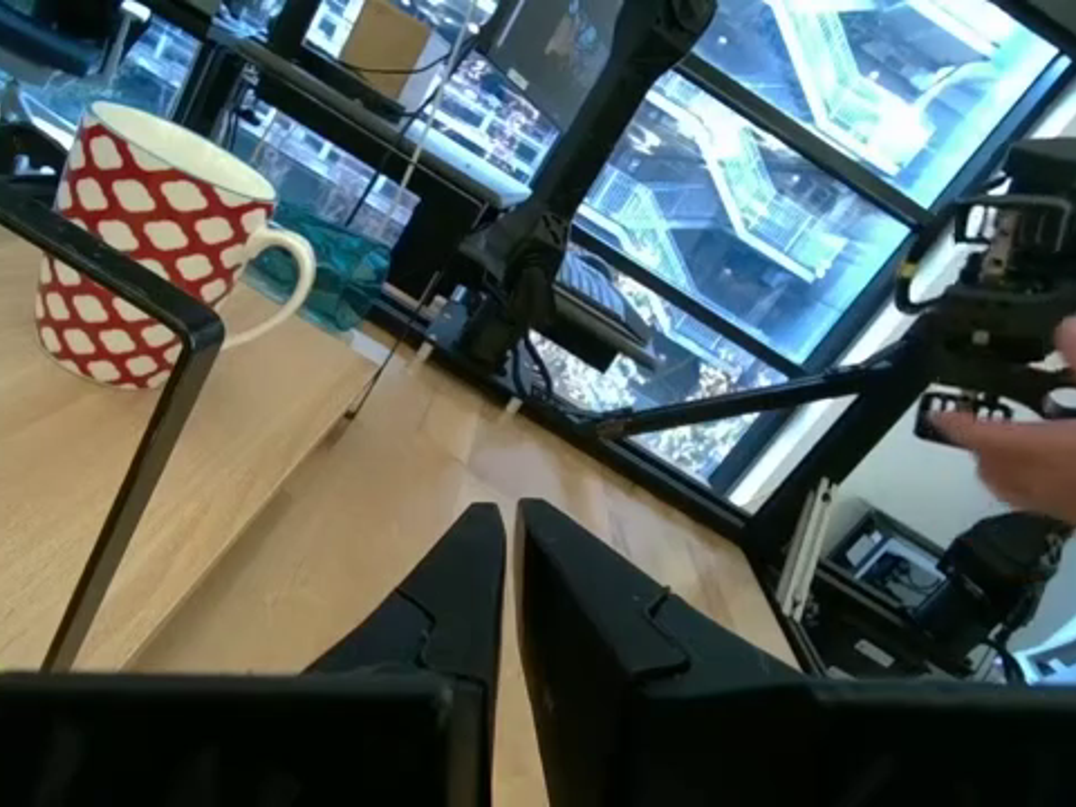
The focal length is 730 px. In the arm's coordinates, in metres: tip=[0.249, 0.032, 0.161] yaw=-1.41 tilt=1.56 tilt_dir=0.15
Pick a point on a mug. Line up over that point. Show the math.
Mug: pixel (158, 191)
Going straight down, the gripper lands: below the picture
Offset right in the picture ≈ -0.117 m
Offset up in the picture ≈ 0.182 m
Picture right, in the arm's axes = (cos(yaw), sin(yaw)) = (cos(-1.41), sin(-1.41)) = (0.160, -0.987)
Picture up, in the arm's axes = (-sin(yaw), cos(yaw)) = (0.987, 0.160)
Move = offset right * picture right + offset up * picture up = -0.117 * (0.160, -0.987) + 0.182 * (0.987, 0.160) = (0.161, 0.145) m
Goal = tip + move = (0.249, 0.032) + (0.161, 0.145) = (0.410, 0.177) m
Distance to move = sqrt(0.161^2 + 0.145^2) = 0.217 m
Lined up already (within 0.02 m)? 0.217 >= 0.02, so no
